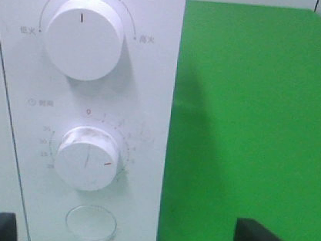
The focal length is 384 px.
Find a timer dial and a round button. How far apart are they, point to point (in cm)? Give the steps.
Timer dial: at (85, 160), depth ~ 21.8 cm
Round button: at (92, 222), depth ~ 26.3 cm
Difference in the image plane ~ 4.5 cm
Depth difference = 26.3 - 21.8 = 4.5 cm
Straight-line distance = sqrt(difference in the image plane**2 + depth difference**2) = sqrt(4.5**2 + 4.5**2) = 6.4 cm
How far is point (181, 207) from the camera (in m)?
0.35
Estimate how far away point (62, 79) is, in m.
0.21
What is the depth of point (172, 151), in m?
0.42
